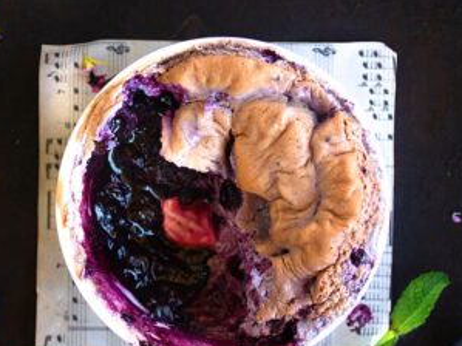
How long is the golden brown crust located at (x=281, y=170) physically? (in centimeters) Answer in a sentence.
A ruler laid along the golden brown crust located at (x=281, y=170) would read about 7.1 cm.
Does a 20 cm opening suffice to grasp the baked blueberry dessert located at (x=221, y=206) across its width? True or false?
true
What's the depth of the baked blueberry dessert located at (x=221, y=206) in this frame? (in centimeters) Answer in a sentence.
The camera sees the baked blueberry dessert located at (x=221, y=206) at a depth of 43.5 cm.
